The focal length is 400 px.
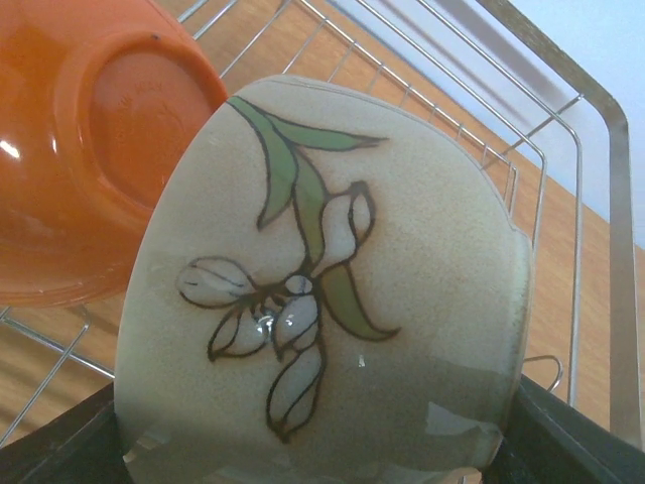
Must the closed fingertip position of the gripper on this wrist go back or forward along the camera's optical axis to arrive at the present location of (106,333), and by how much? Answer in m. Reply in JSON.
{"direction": "forward", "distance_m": 0.104}

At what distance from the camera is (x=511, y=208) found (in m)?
0.366

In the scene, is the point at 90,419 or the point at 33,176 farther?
the point at 33,176

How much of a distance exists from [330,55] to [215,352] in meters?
0.336

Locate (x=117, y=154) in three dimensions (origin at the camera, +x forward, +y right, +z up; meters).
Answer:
(0.100, -0.051, 0.021)

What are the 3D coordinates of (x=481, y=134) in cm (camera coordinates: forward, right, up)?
(39.9, 16.3, 10.6)

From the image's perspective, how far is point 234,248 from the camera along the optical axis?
66mm

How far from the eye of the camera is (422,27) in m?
0.350

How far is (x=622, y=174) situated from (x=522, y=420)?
11.32 inches

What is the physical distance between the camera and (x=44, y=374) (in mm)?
183

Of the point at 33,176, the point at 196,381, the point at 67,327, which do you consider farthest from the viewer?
the point at 67,327

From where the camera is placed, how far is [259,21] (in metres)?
0.325

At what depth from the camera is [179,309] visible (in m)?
0.065

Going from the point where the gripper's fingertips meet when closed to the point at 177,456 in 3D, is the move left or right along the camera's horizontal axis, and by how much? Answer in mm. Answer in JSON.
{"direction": "left", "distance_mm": 25}

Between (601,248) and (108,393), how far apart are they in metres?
0.498

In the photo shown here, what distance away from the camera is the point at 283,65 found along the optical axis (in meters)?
0.319

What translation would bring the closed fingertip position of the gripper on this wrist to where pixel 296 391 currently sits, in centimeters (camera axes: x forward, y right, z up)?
(-3.2, -0.4, 0.9)

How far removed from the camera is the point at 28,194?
0.287 feet

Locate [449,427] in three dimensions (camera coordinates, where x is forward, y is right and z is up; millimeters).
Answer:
(66, 22, -32)

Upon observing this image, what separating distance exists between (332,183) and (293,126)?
1.3 centimetres

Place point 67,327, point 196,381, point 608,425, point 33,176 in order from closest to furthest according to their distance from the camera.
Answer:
1. point 196,381
2. point 33,176
3. point 67,327
4. point 608,425

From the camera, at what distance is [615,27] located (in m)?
0.299

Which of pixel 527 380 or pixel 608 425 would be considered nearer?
pixel 527 380

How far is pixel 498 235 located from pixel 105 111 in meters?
0.094

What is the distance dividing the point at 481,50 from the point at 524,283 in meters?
0.321

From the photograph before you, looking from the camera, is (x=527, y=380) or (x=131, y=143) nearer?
(x=527, y=380)

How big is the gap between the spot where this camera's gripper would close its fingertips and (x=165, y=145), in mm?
77
